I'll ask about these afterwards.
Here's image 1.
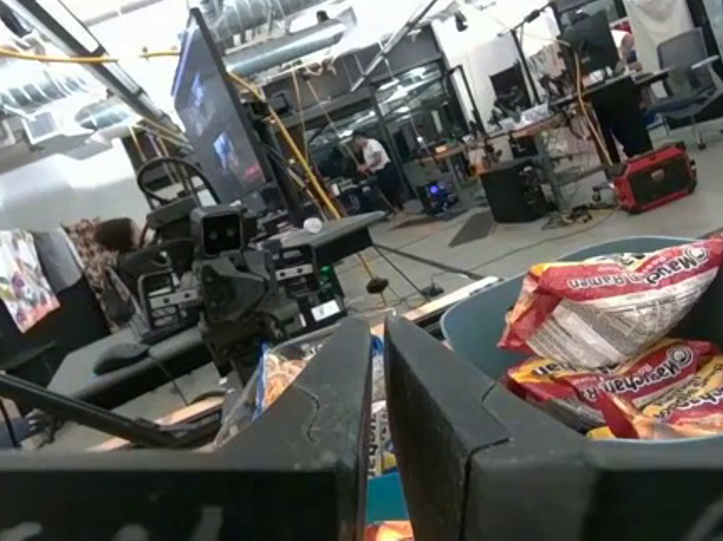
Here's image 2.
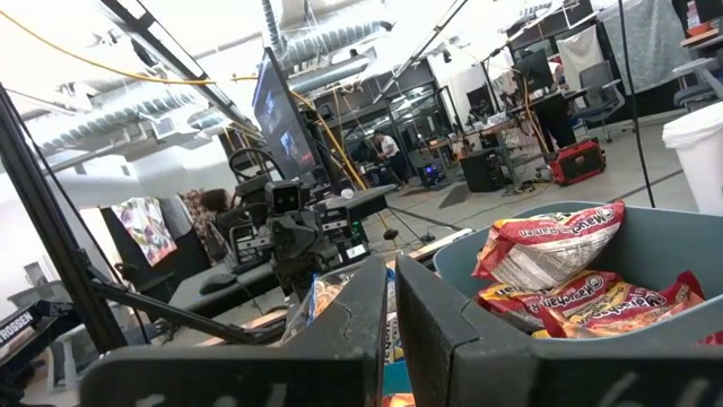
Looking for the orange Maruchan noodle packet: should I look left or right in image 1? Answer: right
